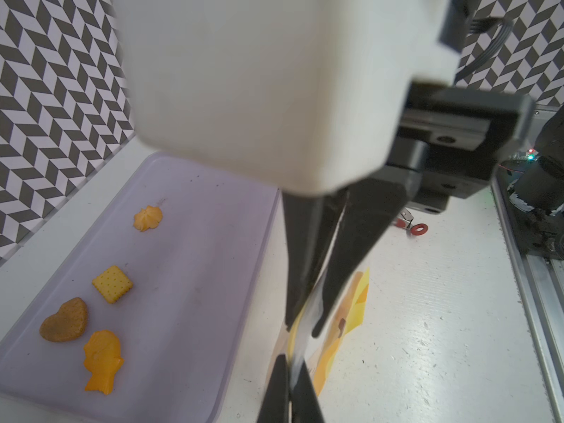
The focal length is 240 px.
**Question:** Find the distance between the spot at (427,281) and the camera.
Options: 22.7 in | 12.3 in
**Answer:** 12.3 in

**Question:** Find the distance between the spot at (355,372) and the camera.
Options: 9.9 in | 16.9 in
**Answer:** 9.9 in

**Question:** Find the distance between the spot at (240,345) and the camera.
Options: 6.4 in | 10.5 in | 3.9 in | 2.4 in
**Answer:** 10.5 in

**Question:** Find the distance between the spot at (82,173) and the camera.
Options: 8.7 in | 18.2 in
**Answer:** 18.2 in

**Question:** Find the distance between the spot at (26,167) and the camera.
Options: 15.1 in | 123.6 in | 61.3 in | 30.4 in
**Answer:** 15.1 in

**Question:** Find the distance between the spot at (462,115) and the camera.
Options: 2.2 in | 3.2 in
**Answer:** 3.2 in

